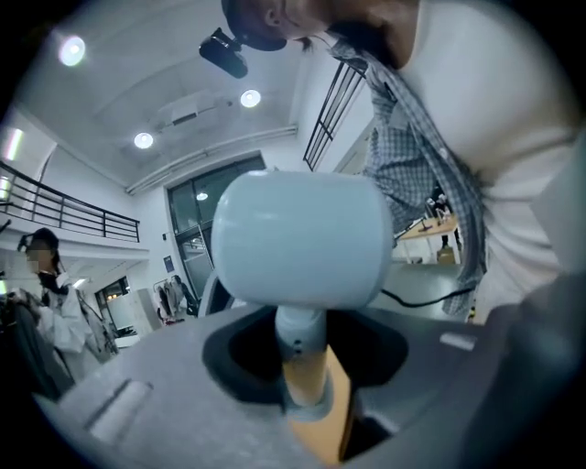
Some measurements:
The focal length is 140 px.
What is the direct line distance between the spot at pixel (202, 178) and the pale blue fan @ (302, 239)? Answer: About 4.93 m
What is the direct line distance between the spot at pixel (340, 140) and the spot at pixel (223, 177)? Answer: About 3.40 m
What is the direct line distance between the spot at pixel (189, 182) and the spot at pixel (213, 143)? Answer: About 1.43 m
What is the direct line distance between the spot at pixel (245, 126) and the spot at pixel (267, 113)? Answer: About 0.75 m
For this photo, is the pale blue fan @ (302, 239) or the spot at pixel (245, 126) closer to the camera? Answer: The pale blue fan @ (302, 239)
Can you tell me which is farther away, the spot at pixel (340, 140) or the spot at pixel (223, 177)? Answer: The spot at pixel (223, 177)
